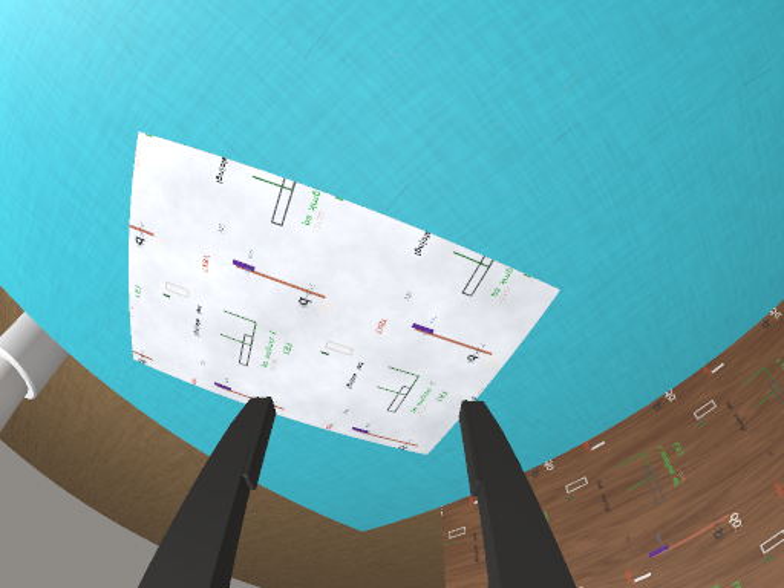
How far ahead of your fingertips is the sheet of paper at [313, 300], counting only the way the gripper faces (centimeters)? About 10.9 centimeters along the axis.
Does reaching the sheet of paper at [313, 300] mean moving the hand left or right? Left, as far as I can tell.
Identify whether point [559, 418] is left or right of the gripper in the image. Looks like right.
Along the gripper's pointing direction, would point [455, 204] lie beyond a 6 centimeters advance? yes
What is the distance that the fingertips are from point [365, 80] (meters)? That's about 0.160 meters.
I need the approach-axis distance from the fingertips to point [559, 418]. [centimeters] 10.9 centimeters forward.
